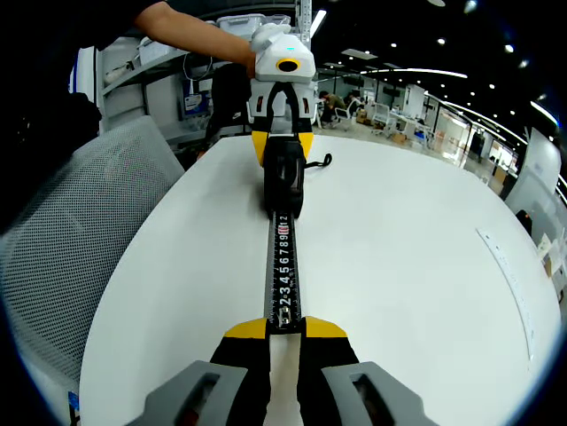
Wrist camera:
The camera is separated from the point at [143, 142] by 9.5in.
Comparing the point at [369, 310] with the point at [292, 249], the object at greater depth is the point at [292, 249].
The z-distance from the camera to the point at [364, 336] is 4.6in.
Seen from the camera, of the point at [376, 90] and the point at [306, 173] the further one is the point at [376, 90].
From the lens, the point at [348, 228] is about 8.3in away.
